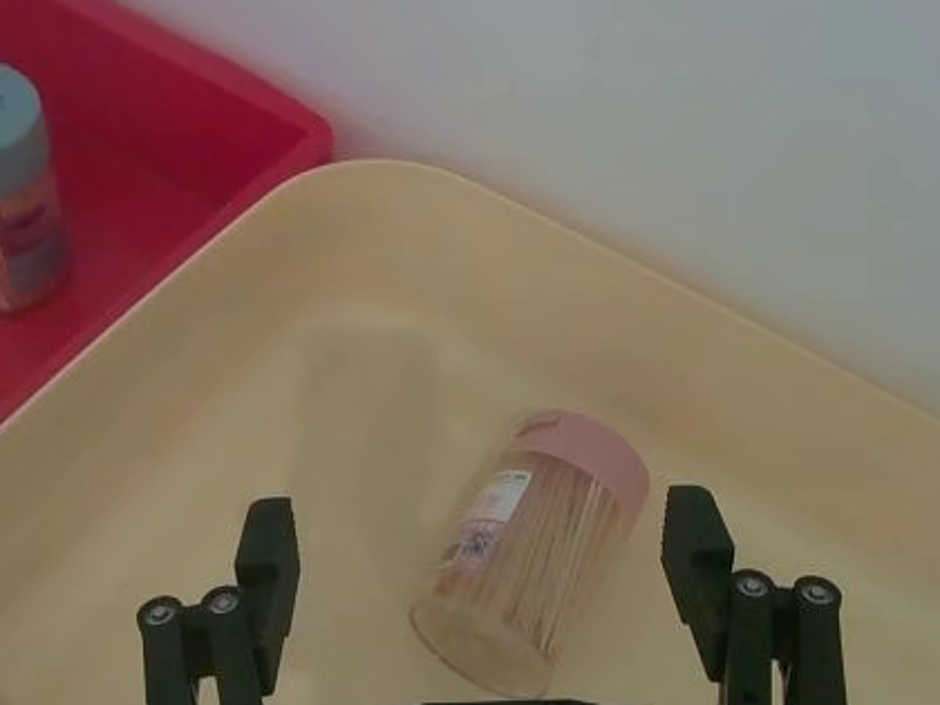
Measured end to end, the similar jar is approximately 3.5 inches.
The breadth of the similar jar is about 1.8 inches.
